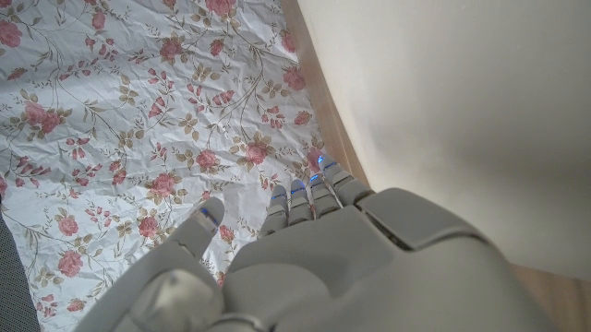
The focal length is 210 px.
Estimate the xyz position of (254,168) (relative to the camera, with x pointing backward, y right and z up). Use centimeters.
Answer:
(-52.3, -9.2, 0.5)

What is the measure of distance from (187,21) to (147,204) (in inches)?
17.54

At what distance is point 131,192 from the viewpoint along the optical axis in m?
0.513

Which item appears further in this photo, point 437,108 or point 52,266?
point 52,266

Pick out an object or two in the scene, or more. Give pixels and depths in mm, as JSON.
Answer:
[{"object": "foam board", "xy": [462, 110], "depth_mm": 109}]

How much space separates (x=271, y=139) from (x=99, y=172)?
436 mm

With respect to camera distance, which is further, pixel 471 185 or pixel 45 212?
pixel 45 212

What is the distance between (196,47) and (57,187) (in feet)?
1.537

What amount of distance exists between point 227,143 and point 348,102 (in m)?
0.354

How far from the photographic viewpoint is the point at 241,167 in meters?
0.522

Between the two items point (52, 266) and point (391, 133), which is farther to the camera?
point (52, 266)

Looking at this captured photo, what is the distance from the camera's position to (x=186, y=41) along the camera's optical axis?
0.540 m

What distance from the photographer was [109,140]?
0.526 metres

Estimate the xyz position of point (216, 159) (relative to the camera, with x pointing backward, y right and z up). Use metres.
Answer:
(-0.523, -0.188, 0.027)

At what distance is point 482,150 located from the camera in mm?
105

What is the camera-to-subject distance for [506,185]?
0.325 ft

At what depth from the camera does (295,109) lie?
54.1cm

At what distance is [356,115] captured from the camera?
0.809 feet
